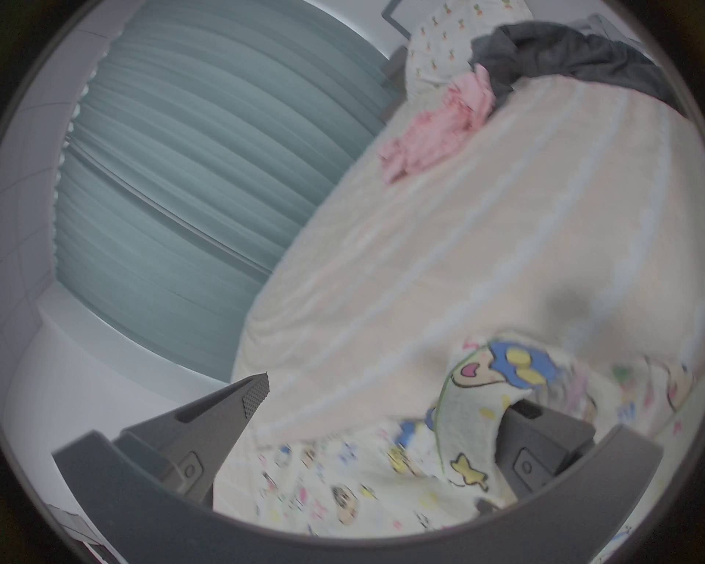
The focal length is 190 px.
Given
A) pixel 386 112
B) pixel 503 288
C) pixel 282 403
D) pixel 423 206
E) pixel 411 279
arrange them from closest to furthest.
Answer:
pixel 503 288 → pixel 411 279 → pixel 423 206 → pixel 282 403 → pixel 386 112

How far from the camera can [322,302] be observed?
1.256 ft

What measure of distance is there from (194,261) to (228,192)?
57.5cm

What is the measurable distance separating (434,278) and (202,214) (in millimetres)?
1425

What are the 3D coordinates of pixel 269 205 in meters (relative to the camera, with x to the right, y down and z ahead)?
(-0.534, -0.494, 1.113)

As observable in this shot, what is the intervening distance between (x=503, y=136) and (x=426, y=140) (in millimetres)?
134

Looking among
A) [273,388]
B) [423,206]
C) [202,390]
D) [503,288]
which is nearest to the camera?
[503,288]

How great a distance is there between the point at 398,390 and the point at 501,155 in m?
0.31

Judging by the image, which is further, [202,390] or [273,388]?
[202,390]

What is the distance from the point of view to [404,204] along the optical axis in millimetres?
310

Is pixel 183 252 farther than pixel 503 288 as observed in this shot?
Yes

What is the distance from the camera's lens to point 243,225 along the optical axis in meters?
1.13

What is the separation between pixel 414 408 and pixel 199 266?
61.91 inches

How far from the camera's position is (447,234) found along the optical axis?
20.6 centimetres

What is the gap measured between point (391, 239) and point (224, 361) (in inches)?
84.98

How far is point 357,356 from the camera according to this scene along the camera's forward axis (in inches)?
9.11

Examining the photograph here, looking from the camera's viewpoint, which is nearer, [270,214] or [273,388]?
[273,388]

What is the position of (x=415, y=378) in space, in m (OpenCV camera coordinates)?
(0.058, 0.088, 0.158)

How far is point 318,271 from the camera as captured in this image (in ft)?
1.58

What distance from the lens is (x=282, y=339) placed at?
0.47m

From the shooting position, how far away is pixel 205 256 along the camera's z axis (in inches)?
45.07

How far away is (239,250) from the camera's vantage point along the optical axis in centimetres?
120.1

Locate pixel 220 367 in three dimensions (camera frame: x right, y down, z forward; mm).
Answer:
(-1432, 918, 1697)
